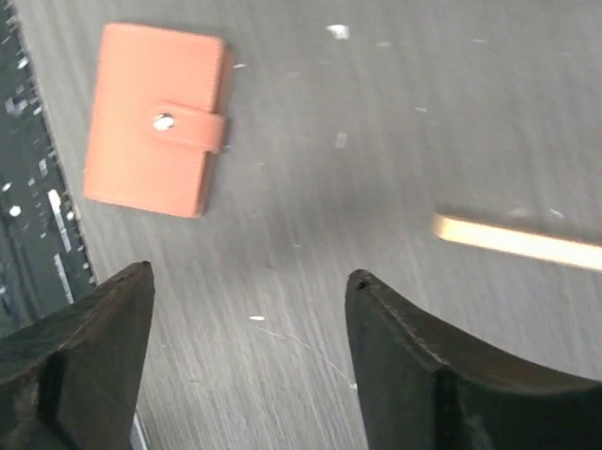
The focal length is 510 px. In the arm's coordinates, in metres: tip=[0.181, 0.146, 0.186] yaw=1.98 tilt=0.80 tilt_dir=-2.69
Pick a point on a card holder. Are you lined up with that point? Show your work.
Card holder: pixel (164, 69)
Going straight down, the gripper lands at: (265, 225)
Offset right in the picture ~ -0.056 m
Offset up in the picture ~ 0.093 m
Picture right, in the arm's axes = (cos(yaw), sin(yaw)) = (cos(1.98), sin(1.98)) = (-0.398, 0.917)
Picture up, in the arm's axes = (-sin(yaw), cos(yaw)) = (-0.917, -0.398)
Move = offset right * picture right + offset up * picture up = -0.056 * (-0.398, 0.917) + 0.093 * (-0.917, -0.398) = (-0.063, -0.088) m
Goal = tip + move = (0.181, 0.146) + (-0.063, -0.088) = (0.118, 0.058) m
Length of the move = sqrt((-0.063)**2 + (-0.088)**2) = 0.108 m
Lined up (within 0.02 m)? 0.108 >= 0.02, so no
